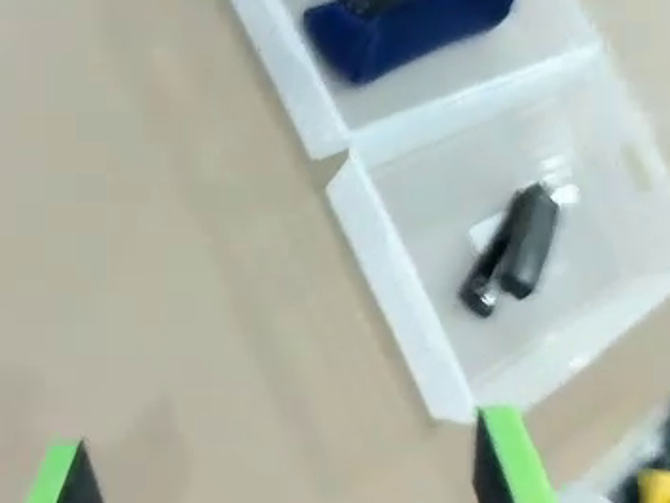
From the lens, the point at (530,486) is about 108 millimetres away.
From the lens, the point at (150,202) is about 463 millimetres away.
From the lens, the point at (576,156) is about 630 millimetres away.
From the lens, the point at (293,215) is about 503 millimetres away.
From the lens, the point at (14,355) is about 404 millimetres away.
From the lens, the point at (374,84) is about 558 millimetres away.
